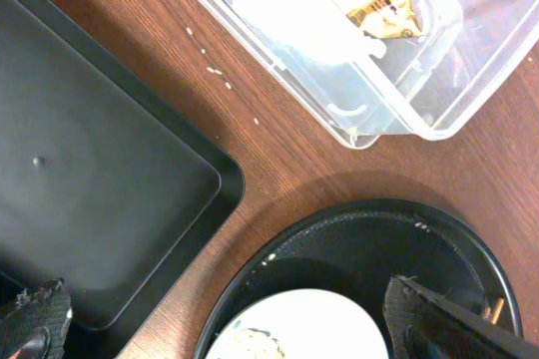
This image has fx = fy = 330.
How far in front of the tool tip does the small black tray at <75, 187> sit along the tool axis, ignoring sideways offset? Estimated 15.3 centimeters.
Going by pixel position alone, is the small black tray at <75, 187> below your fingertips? No.
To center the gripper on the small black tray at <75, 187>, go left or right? That's left.
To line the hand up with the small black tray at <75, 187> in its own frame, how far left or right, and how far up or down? The gripper should go 12.1 centimeters to the left and 4.5 centimeters down.
